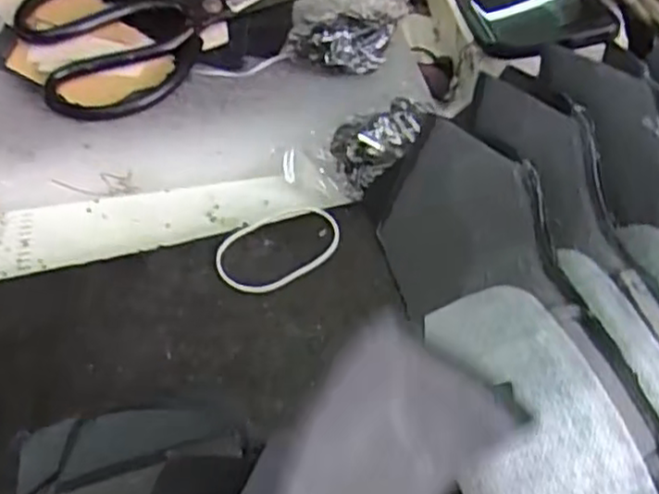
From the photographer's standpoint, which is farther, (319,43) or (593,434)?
(319,43)

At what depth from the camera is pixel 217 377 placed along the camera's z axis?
0.31 meters

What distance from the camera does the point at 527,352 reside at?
25.2cm

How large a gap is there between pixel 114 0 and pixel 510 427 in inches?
15.47

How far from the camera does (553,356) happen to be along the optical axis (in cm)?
24.7

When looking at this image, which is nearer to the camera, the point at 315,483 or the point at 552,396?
the point at 315,483

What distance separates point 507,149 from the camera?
34.0cm

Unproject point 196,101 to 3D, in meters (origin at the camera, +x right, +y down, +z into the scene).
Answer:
(-0.080, -0.088, 0.431)

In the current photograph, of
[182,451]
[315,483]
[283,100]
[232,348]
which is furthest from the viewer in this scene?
[283,100]

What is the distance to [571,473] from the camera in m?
0.23

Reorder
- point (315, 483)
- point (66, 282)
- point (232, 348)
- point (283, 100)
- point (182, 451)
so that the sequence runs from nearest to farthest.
point (315, 483)
point (182, 451)
point (232, 348)
point (66, 282)
point (283, 100)

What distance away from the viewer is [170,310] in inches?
13.36

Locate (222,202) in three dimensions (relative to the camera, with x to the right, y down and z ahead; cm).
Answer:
(-6.0, -2.5, 40.6)

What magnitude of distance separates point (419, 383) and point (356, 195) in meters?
0.21

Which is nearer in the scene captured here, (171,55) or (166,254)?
(166,254)

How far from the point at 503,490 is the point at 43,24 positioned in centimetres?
40.0

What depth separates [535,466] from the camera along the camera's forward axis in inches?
9.15

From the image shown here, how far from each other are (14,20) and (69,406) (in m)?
0.27

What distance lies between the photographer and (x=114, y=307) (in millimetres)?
341

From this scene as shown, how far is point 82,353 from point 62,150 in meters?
0.14

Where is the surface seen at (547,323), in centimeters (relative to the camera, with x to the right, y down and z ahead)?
(8.0, 2.8, 25.7)

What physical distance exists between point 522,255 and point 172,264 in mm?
172

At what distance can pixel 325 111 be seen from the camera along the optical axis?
0.42 m
